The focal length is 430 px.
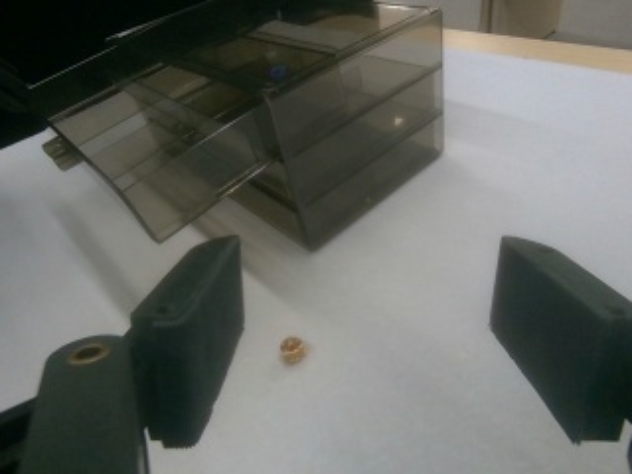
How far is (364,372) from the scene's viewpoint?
205 millimetres

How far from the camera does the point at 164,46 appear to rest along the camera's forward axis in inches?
14.48

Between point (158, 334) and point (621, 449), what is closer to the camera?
point (158, 334)

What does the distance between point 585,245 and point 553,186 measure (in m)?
0.054

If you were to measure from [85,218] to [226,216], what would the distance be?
12.6cm

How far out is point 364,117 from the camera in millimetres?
250

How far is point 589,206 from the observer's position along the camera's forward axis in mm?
253

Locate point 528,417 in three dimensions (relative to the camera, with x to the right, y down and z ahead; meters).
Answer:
(0.088, 0.075, 0.174)

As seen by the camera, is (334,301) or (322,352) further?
(334,301)

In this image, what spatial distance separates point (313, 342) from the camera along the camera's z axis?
0.223m

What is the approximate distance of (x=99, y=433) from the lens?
5.1 cm

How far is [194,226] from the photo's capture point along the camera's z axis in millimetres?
317

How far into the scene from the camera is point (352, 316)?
23.0 cm

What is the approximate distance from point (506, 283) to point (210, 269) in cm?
6.1

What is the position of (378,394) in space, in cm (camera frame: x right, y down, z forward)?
(2.9, 7.2, 19.6)

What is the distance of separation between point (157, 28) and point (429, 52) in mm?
233

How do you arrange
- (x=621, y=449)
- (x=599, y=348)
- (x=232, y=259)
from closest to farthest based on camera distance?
(x=599, y=348) → (x=232, y=259) → (x=621, y=449)
